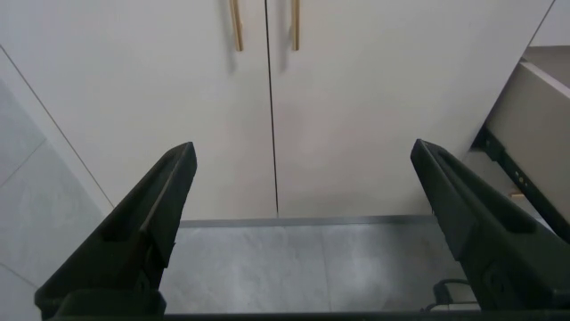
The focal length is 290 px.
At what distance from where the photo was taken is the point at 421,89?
47.5 centimetres

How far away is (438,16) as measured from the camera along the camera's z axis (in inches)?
15.46

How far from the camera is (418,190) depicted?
2.149ft

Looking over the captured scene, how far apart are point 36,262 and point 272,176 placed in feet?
1.475

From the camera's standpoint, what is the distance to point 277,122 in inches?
20.15

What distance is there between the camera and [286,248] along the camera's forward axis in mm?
762

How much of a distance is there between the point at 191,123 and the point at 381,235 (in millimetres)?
578

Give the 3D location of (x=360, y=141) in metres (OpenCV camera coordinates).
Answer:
(0.145, -0.040, 0.550)

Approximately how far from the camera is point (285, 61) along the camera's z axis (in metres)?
0.432

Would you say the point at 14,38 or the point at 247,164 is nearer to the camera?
the point at 14,38

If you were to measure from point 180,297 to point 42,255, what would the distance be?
29.4 centimetres

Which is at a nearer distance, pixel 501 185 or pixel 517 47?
pixel 517 47

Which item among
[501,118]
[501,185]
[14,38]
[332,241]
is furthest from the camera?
[332,241]

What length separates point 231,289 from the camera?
69.3 cm

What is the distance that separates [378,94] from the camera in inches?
18.87

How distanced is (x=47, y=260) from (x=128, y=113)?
31.5cm

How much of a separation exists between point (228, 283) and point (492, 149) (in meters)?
0.641

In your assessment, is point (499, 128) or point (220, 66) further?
point (499, 128)

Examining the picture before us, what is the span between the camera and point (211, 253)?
750 millimetres

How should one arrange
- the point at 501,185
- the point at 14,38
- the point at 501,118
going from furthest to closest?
the point at 501,185
the point at 501,118
the point at 14,38

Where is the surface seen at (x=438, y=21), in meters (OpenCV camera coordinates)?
(0.214, -0.195, 0.398)

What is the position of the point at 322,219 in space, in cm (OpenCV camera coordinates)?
(10.7, 15.7, 79.6)

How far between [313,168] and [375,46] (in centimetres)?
26.2
